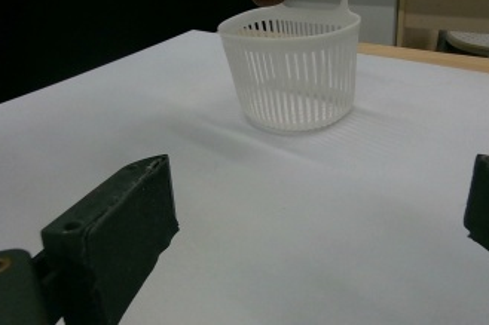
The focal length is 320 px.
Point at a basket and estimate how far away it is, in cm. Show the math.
Location: (292, 73)
Edge pixels: (231, 72), (358, 33)
Size in the image = √((358 − 231)² + (72 − 33)²) = 133 px
True size ≈ 12.4 cm
Depth = focal length × true size / size in the image = 320 × 12.4 / 133 = 29.8 cm
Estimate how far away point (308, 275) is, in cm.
19.3
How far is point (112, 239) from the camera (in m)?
0.064
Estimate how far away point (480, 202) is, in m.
0.088
